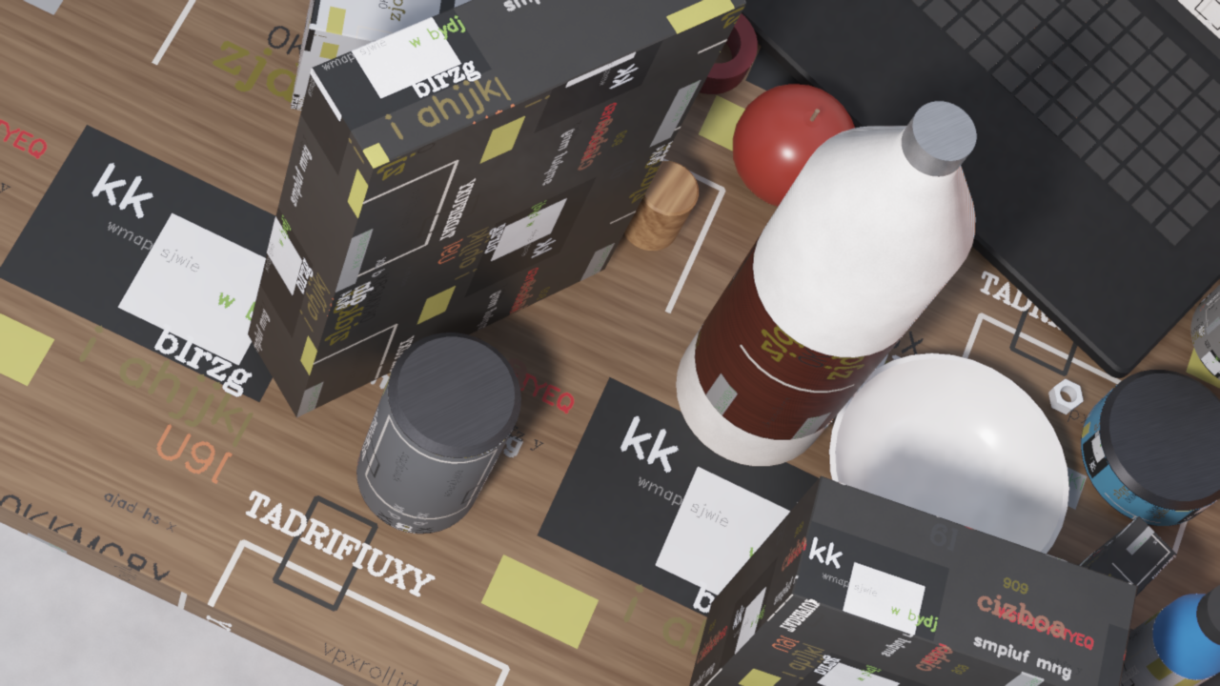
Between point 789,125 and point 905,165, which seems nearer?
point 905,165

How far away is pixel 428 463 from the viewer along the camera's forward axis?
1223 millimetres

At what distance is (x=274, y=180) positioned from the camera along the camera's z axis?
138.0cm

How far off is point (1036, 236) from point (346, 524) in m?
0.445

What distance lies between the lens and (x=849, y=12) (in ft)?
4.911

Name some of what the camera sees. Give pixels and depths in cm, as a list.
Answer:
- can (437, 432): 121.1 cm

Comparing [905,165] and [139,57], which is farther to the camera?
[139,57]

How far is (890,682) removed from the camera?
3.938ft

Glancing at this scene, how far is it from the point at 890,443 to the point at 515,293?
229 millimetres

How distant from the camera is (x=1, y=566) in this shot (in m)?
2.039

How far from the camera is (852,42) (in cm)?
148.9

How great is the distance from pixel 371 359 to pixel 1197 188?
525 mm

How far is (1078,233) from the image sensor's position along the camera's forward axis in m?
1.471

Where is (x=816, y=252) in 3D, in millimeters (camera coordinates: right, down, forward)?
(97, -42, 1173)

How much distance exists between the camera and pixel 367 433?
1.334m

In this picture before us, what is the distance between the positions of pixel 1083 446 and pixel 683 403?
234mm

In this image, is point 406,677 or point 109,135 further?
point 109,135

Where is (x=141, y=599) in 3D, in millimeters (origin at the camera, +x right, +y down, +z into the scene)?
(-384, 211, 2055)
